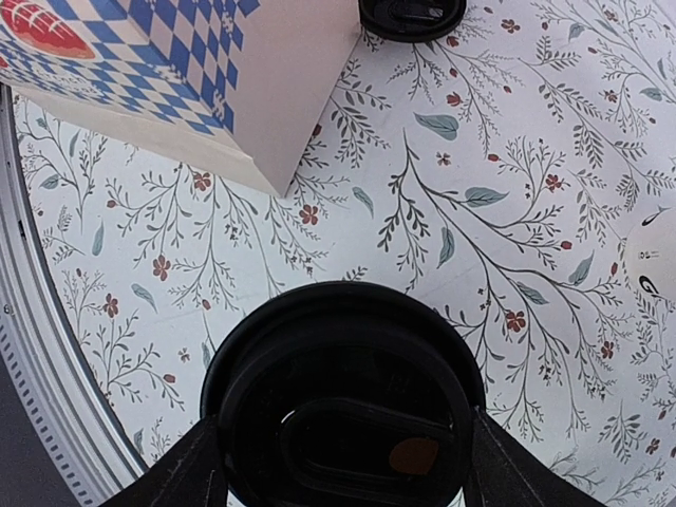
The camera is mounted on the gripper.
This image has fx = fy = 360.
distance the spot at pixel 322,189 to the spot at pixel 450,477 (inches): 7.8
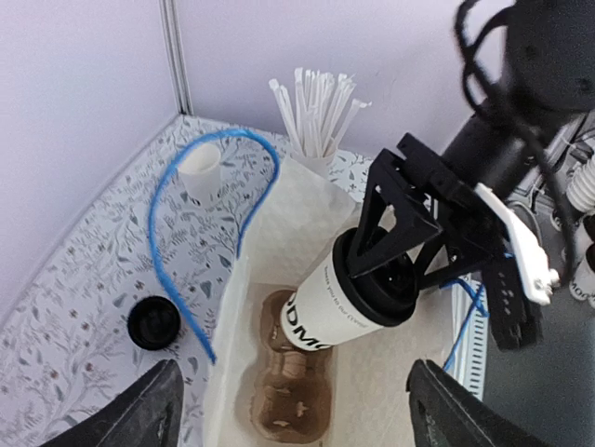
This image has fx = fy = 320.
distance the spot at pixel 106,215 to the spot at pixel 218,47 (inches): 19.4
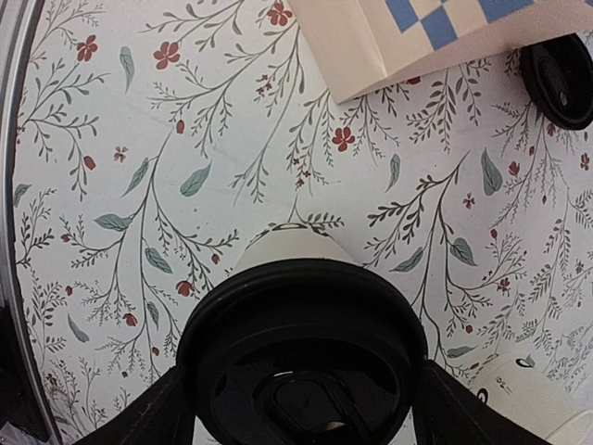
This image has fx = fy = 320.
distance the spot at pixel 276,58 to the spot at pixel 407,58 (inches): 4.3
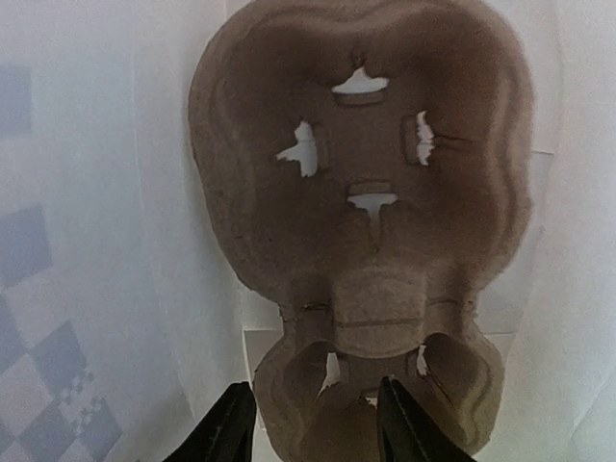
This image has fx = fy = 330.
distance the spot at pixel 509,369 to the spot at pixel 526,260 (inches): 2.8
